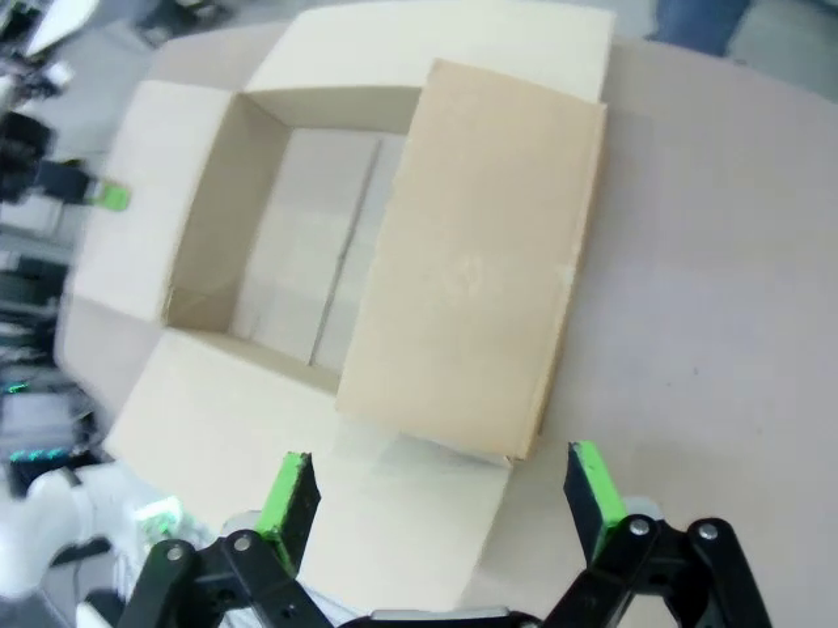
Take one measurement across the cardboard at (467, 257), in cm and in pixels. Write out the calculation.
Actual size: about 12.4 cm
Opposite edges: (379, 234), (573, 286)
Size in pixels = sqrt((573 - 379)^2 + (286 - 234)^2) = 201 px
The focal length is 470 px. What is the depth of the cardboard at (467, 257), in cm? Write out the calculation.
Distance from the camera = focal length * actual size / size in pixels = 470 * 12.4 / 201 = 29.0 cm
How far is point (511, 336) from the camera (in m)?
0.284
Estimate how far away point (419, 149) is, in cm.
28.4
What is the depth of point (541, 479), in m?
0.380
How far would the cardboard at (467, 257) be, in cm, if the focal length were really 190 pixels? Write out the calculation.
Distance from the camera = focal length * actual size / size in pixels = 190 * 12.4 / 201 = 11.7 cm
